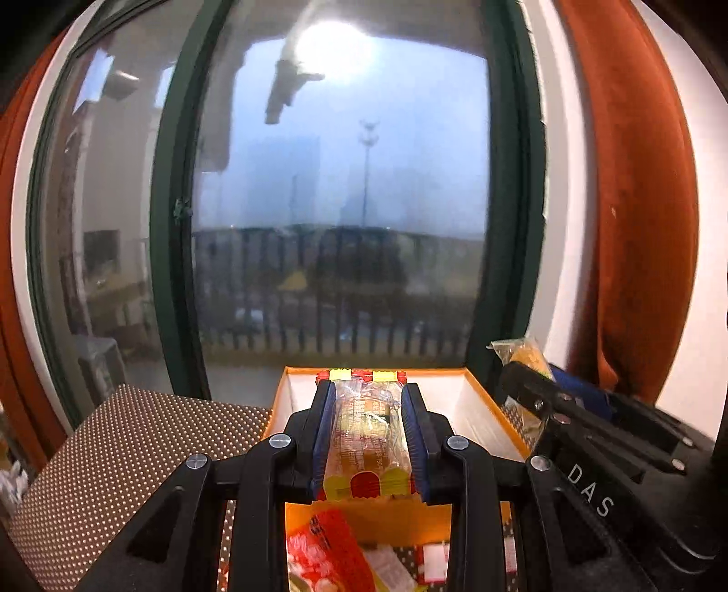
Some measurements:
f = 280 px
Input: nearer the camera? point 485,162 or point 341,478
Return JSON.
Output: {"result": "point 341,478"}
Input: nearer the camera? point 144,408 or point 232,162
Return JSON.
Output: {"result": "point 144,408"}
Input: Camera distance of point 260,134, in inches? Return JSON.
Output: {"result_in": 19.4}
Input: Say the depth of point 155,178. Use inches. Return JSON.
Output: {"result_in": 16.8}
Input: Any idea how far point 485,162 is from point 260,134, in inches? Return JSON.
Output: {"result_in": 20.6}
